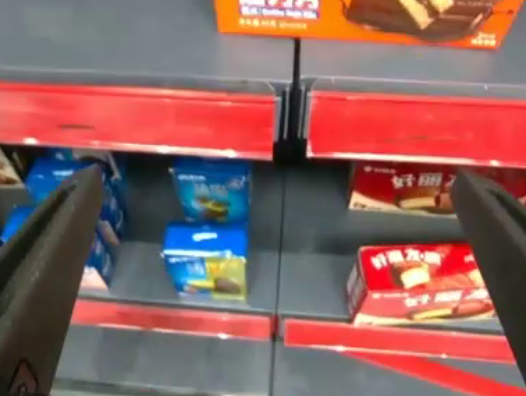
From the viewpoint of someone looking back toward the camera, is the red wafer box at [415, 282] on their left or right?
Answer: Left.
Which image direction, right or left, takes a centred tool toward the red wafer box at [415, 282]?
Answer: Right.
